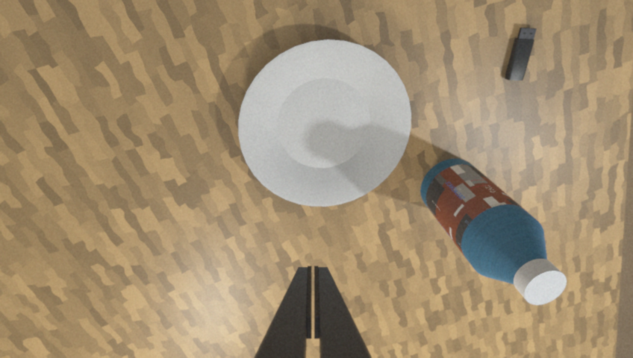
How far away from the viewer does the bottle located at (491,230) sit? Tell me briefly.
Depth: 297 millimetres.
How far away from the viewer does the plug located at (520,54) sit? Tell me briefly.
Depth: 346 millimetres.
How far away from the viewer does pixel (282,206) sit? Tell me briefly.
Depth: 390 millimetres.
